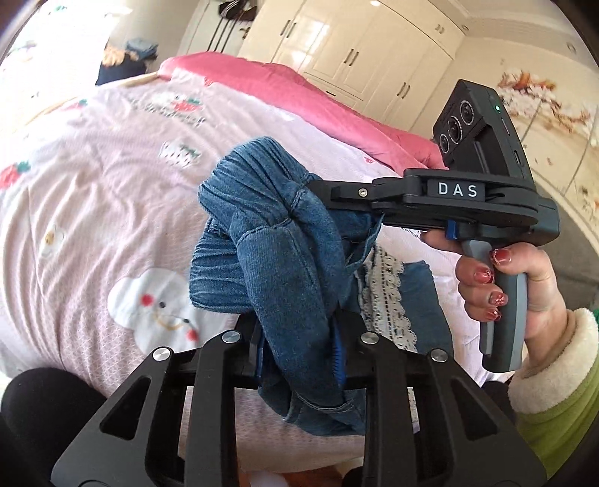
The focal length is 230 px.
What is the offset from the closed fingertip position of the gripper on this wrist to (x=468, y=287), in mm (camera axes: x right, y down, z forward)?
(124, 0, 2)

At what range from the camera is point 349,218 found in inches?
5.66

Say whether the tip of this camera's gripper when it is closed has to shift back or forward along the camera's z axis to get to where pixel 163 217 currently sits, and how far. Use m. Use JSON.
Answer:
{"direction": "forward", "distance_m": 0.070}

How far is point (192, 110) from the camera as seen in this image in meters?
0.433

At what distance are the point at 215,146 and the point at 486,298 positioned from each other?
40.9 cm

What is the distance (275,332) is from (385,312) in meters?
0.160

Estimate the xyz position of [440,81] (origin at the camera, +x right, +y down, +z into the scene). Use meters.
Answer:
(1.867, -2.084, 2.090)

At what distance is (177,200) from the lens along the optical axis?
0.228 m

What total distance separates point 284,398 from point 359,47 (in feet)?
9.851

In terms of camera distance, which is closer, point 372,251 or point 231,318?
point 231,318

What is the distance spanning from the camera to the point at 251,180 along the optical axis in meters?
0.088

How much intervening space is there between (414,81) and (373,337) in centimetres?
324.1

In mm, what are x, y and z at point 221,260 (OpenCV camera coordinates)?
(-31, 9, 90)

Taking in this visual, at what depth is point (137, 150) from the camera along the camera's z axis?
247 millimetres

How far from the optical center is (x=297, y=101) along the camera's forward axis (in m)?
0.691

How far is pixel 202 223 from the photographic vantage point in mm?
226

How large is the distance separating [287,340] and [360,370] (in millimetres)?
33

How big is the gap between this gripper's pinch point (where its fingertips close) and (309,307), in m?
0.047

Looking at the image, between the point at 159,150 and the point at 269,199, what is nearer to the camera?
the point at 269,199

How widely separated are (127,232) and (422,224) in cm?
24.2

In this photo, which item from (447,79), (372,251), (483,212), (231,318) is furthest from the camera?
(447,79)

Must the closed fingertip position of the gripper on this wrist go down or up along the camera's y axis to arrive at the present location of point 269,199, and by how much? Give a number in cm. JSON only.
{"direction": "up", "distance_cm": 5.0}

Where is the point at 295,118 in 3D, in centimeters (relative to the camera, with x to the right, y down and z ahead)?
(-1.0, -38.7, 67.0)

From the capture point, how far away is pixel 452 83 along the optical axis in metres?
1.926

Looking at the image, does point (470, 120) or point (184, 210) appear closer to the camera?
point (470, 120)

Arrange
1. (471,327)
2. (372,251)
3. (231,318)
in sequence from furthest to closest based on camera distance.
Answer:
(471,327)
(372,251)
(231,318)

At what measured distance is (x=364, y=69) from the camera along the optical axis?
2.106 metres
